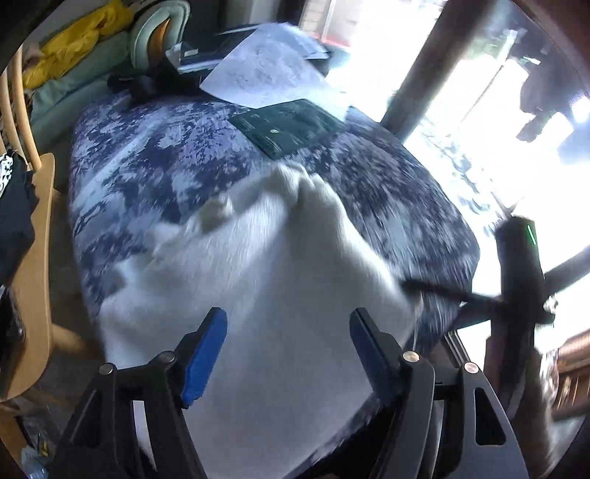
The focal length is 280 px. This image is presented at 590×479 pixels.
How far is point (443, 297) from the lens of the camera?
1.000 feet

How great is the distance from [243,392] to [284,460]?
0.232 ft

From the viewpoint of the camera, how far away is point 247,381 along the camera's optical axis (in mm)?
192

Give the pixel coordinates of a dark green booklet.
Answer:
(291, 125)

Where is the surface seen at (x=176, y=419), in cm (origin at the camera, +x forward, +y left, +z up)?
(5.0, 2.9, -4.0)

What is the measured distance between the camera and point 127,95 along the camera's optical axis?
36.8 cm

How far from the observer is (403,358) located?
7.3 centimetres

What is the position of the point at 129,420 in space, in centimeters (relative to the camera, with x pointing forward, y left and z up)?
(5.1, 4.7, -4.6)

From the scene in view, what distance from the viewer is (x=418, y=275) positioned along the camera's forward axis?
1.069 feet

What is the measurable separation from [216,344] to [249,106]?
427 millimetres

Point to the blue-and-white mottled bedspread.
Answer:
(155, 177)

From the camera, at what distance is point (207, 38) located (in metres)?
0.453

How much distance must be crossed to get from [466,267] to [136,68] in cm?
79.0

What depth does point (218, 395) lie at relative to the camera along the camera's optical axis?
0.182 m

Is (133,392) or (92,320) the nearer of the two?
(133,392)

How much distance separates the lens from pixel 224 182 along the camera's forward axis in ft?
1.034

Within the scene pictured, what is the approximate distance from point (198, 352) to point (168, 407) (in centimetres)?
2.5
